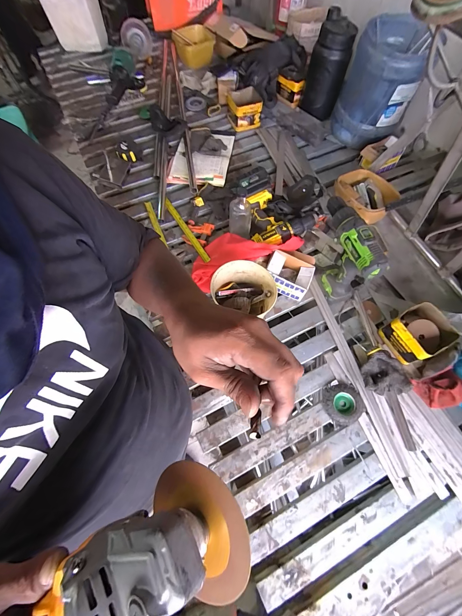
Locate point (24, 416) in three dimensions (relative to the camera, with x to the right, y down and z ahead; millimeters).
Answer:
(-180, 95, 215)

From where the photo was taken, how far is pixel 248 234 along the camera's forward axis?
2.625 feet

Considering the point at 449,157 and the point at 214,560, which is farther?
the point at 449,157

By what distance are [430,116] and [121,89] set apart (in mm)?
1057

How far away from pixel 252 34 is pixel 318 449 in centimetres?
159.0

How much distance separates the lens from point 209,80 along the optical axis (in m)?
1.118

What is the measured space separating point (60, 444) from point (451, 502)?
0.781 meters

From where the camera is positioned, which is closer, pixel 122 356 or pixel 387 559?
pixel 122 356

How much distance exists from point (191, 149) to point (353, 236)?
73.1cm

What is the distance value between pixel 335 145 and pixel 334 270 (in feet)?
2.067

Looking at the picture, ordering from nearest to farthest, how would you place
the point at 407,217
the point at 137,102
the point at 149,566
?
the point at 149,566 < the point at 407,217 < the point at 137,102

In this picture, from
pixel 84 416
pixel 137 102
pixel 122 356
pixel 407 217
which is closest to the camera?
pixel 84 416

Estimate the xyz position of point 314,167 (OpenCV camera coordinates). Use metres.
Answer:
(0.326, -0.550, 1.006)

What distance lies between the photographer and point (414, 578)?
2.825 ft

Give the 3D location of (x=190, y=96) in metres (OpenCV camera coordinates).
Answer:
(-0.177, -0.919, 1.122)

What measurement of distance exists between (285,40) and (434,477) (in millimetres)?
1464

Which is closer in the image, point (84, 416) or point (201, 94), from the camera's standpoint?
point (84, 416)

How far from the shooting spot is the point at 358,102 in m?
0.889

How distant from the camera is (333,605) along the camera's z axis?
0.477 meters

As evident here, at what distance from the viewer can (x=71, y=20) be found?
1.143 m

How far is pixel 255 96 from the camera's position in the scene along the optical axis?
1.037 metres

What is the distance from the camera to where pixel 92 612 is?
0.151 metres

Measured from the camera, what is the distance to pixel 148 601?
14.9 cm
